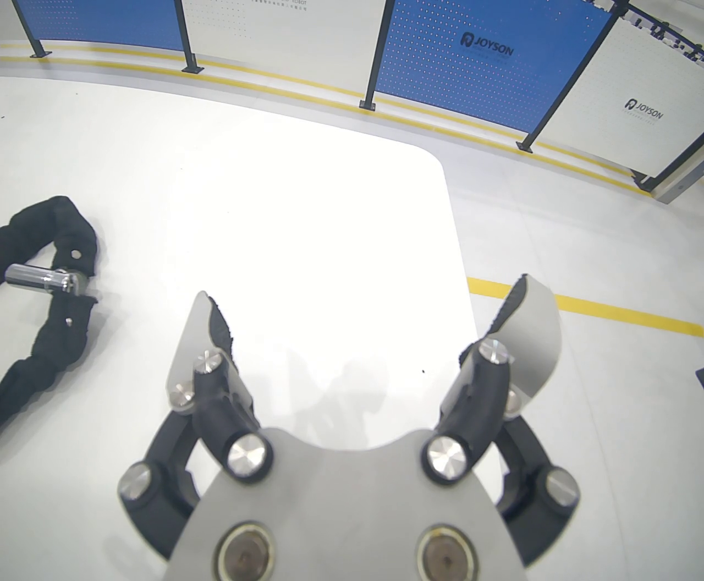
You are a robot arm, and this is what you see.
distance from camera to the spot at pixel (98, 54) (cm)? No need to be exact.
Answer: Its depth is about 204cm.
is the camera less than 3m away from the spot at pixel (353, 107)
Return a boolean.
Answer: true
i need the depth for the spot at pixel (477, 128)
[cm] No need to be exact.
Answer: About 229cm from the camera.
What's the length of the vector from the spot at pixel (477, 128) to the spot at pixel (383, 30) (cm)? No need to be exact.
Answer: 111cm
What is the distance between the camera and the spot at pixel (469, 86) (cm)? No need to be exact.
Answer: I'd say 200cm.
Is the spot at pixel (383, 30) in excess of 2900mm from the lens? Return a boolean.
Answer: false
